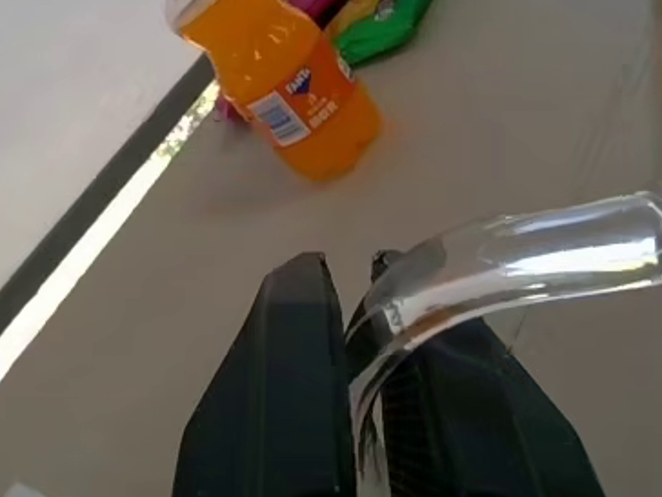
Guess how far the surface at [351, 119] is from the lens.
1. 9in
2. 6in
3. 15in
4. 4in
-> 3
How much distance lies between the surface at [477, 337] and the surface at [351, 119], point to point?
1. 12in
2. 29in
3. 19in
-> 1
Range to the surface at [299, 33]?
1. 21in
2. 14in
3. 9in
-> 2
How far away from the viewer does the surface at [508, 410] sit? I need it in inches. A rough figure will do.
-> 3in
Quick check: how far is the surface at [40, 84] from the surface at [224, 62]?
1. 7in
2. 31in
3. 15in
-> 3
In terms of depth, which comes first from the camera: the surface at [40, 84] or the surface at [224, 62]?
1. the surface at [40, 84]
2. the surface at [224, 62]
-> 2
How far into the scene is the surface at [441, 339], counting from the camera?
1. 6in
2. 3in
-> 2
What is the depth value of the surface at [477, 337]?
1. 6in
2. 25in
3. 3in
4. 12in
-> 3
